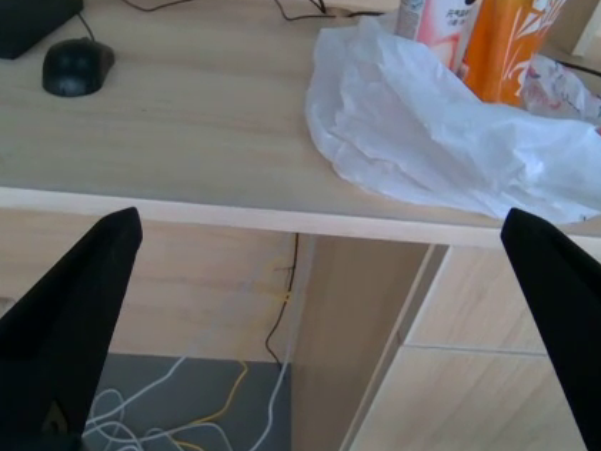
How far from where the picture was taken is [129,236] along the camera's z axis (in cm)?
11.7

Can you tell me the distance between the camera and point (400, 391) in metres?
0.493

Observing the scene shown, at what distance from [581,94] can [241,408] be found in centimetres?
98.7

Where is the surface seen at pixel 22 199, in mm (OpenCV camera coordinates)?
(-185, -17, 312)

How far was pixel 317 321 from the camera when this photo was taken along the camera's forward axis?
86.6 centimetres

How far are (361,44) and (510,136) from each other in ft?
0.447

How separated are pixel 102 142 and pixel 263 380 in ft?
3.111

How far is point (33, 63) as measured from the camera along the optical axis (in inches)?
17.74

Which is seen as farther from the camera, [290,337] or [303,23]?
[290,337]

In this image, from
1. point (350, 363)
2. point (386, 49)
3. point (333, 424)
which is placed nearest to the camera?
point (386, 49)

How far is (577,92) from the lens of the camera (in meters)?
0.451

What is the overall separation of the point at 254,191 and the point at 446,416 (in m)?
0.368

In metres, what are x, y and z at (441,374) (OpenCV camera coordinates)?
(0.145, 0.152, 0.473)

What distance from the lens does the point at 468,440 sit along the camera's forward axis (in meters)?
0.571

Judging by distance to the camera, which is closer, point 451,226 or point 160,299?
point 451,226

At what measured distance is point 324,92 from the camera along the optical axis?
0.418m

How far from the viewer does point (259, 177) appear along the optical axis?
0.352 meters

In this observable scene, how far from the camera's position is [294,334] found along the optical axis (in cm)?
112.9

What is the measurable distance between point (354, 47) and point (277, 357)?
0.968m

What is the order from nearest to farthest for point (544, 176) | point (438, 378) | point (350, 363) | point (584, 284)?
point (584, 284) → point (544, 176) → point (438, 378) → point (350, 363)

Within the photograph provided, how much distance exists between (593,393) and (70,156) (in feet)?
1.148

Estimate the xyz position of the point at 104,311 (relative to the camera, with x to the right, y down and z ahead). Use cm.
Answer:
(-4.2, 1.9, 10.2)
